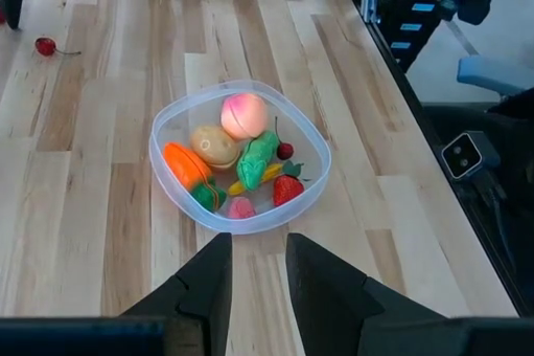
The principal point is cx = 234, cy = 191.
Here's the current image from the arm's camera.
Operator: Output the position of the orange carrot relative to the camera: x, y, z in mm, axes x right, y down, z forward.
Robot: (-51, -27, 337)
Operator: Relative to the camera, what is the 3D location of the green cucumber? Give three values in mm along the axes x right, y down, z forward.
Robot: (25, -32, 344)
